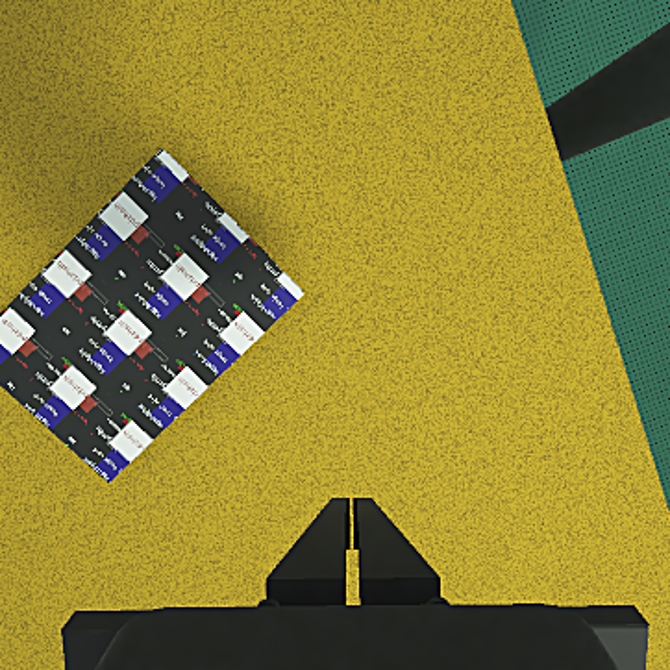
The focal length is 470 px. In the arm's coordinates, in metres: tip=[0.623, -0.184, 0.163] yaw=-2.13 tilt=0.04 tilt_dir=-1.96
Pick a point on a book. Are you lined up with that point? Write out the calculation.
Book: pixel (134, 317)
Where the gripper would land: (339, 351)
Offset right in the picture ≈ -0.172 m
Offset up in the picture ≈ 0.035 m
Picture right, in the arm's axes = (cos(yaw), sin(yaw)) = (cos(-2.13), sin(-2.13)) = (-0.531, -0.848)
Picture up, in the arm's axes = (-sin(yaw), cos(yaw)) = (0.848, -0.531)
Move = offset right × picture right + offset up × picture up = -0.172 × (-0.531, -0.848) + 0.035 × (0.848, -0.531) = (0.121, 0.127) m
New position = tip + move = (0.623, -0.184) + (0.121, 0.127) = (0.744, -0.057) m
Length of the move = √(0.121² + 0.127²) = 0.175 m
Lined up (within 0.02 m)? 0.175 ≥ 0.02, so no
